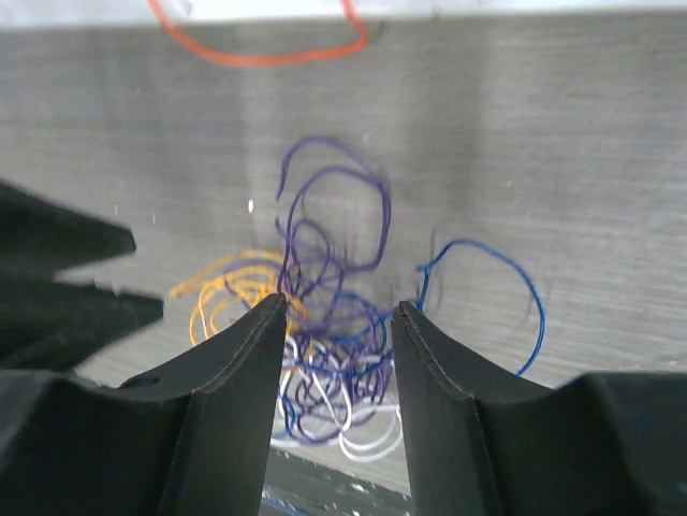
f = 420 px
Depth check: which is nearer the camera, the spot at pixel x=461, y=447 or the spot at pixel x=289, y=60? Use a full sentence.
Between the spot at pixel x=461, y=447 and the spot at pixel x=289, y=60, the one that comes first in depth is the spot at pixel x=461, y=447.
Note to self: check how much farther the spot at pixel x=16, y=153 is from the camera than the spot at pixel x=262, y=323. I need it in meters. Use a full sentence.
The additional distance from the camera to the spot at pixel x=16, y=153, beyond the spot at pixel x=262, y=323, is 0.194m.
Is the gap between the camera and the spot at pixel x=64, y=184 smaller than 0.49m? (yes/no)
yes
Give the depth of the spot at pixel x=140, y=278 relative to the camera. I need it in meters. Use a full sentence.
The spot at pixel x=140, y=278 appears at a camera distance of 0.308m.
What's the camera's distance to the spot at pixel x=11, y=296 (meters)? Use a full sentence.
The spot at pixel x=11, y=296 is at a depth of 0.137m.
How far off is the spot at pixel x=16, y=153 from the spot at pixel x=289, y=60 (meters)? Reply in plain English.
Straight-line distance, the spot at pixel x=289, y=60 to the spot at pixel x=16, y=153: 0.244m.
